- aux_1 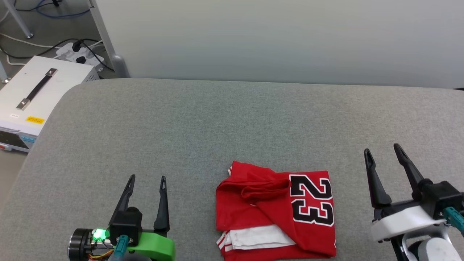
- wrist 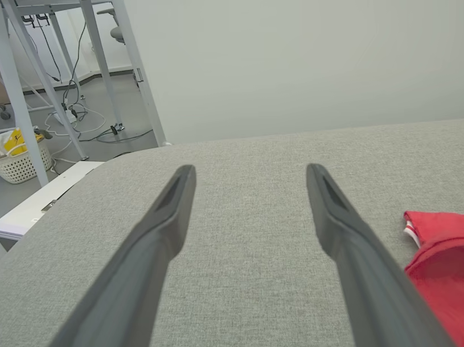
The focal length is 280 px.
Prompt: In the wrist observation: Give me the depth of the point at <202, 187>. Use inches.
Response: 14.6

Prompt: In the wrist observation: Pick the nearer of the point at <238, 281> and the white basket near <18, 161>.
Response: point at <238, 281>

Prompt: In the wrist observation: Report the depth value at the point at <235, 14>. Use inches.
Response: 23.2

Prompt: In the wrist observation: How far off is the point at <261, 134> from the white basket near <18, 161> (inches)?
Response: 49.5

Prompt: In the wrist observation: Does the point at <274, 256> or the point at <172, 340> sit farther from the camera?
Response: point at <274, 256>

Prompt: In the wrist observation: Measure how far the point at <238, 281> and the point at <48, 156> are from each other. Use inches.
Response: 57.9

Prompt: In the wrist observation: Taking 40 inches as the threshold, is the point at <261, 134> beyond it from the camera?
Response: No.

